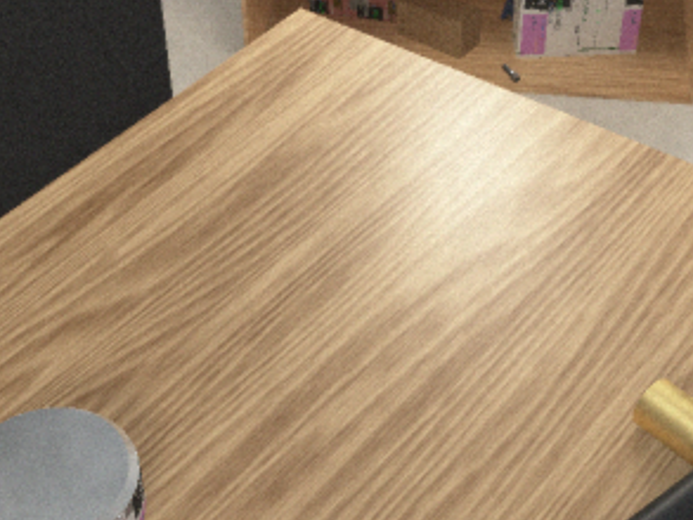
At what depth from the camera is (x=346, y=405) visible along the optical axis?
707 mm

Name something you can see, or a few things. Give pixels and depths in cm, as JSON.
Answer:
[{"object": "can", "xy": [50, 497], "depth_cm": 62.1}]

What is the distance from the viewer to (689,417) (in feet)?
2.175

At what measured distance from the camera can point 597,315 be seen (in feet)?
2.468

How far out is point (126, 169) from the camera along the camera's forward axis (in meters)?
0.853

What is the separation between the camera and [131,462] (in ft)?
2.089

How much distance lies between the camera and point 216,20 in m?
2.479
